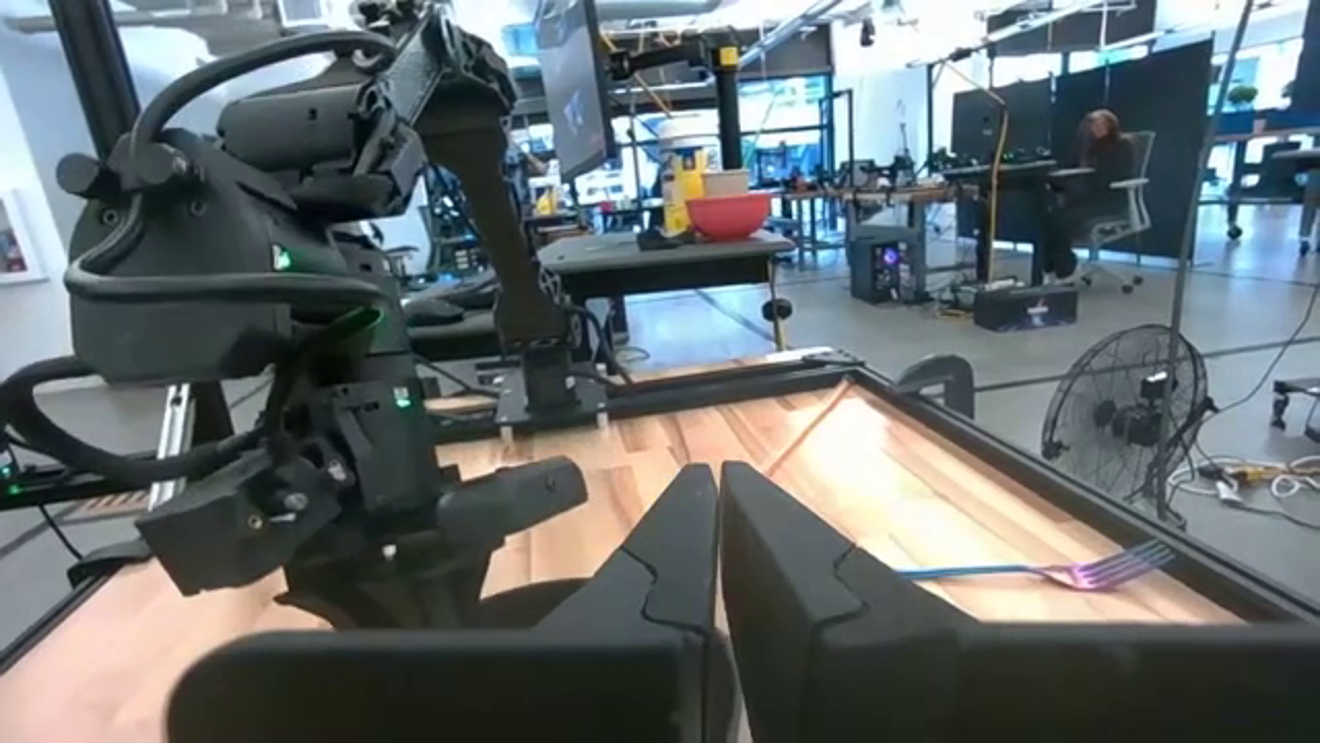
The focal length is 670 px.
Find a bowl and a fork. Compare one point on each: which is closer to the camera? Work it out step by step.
Bowl: at (727, 217), depth: about 111.5 cm
Fork: at (1083, 576), depth: about 40.4 cm
Compare the depths: 40.4 < 111.5
Closer: fork
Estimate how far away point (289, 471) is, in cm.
23.6
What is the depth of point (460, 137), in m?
0.525
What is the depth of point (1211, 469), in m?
2.136
